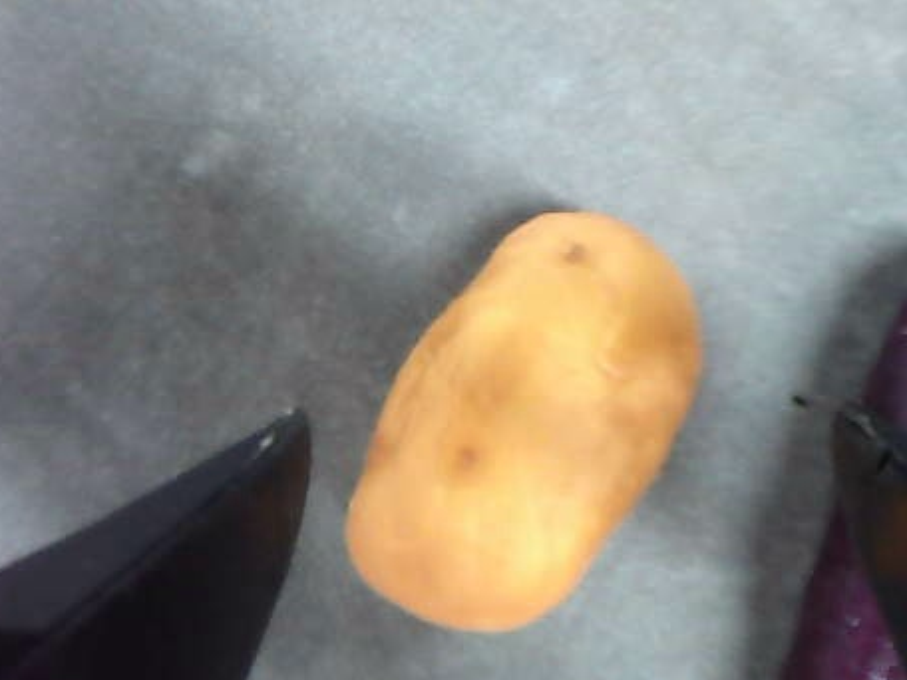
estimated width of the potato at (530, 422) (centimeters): 5.6
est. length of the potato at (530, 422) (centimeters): 9.3
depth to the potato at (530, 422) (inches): 6.9
